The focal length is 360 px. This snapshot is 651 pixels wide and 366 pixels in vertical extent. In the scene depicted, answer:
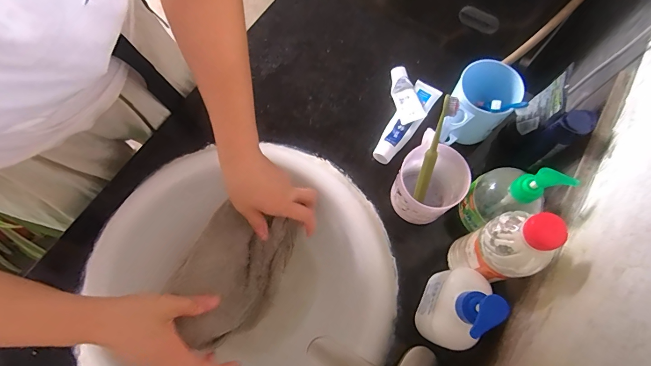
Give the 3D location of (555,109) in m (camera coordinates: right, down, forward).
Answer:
(0.297, -0.096, 0.446)

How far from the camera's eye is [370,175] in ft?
1.739

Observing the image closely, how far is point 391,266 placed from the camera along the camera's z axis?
1.616ft

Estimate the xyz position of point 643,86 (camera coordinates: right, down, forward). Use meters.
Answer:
(0.372, -0.113, 0.400)

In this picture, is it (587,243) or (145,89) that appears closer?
(587,243)

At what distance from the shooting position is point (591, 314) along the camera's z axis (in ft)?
0.890

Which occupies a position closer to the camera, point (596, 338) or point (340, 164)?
point (596, 338)

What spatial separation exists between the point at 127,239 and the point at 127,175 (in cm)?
10.8

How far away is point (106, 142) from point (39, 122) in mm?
161

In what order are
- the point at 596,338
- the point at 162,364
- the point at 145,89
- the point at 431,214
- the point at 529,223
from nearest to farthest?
the point at 596,338 → the point at 529,223 → the point at 162,364 → the point at 431,214 → the point at 145,89

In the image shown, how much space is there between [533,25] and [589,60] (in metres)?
0.154

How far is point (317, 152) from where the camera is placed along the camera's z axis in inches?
21.63

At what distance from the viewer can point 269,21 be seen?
63.2 centimetres

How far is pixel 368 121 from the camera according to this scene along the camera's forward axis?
561mm

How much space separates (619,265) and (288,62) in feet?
1.709

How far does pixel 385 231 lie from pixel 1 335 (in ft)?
1.373

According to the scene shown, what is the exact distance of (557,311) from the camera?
1.030ft

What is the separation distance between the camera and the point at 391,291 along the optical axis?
1.582 ft

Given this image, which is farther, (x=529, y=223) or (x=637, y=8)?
(x=637, y=8)

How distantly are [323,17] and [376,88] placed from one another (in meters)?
0.173

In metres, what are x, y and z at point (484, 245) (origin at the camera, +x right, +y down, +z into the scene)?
(0.165, 0.064, 0.364)

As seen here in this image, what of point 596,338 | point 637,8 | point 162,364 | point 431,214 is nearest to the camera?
point 596,338

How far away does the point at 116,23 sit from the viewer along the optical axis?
0.304 m
